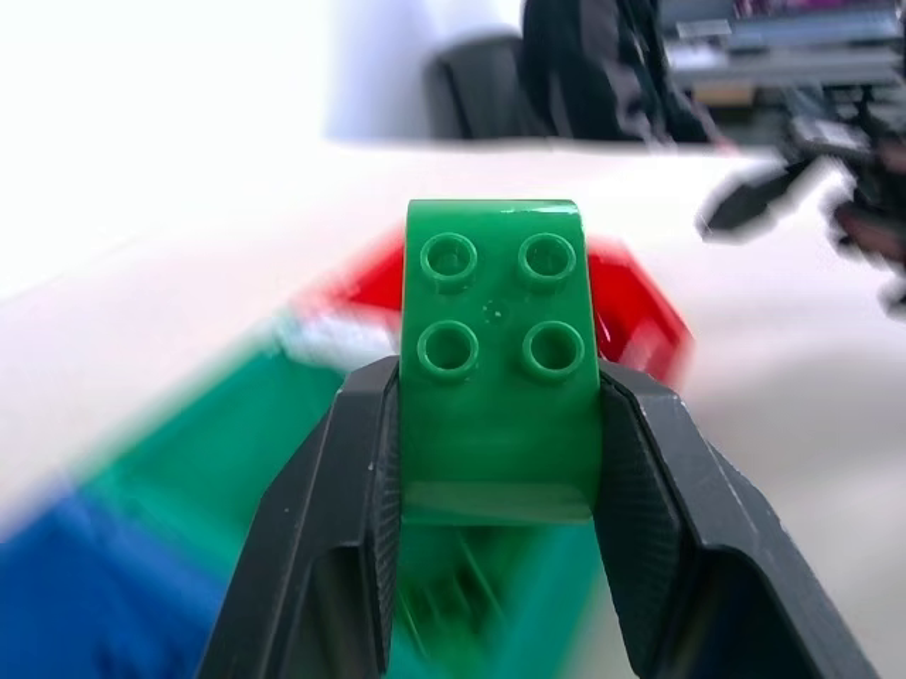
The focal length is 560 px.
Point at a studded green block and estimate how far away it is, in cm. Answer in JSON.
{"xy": [499, 361], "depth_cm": 9.0}
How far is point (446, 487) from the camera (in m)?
0.086
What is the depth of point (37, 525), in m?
0.168
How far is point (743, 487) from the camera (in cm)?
6.4
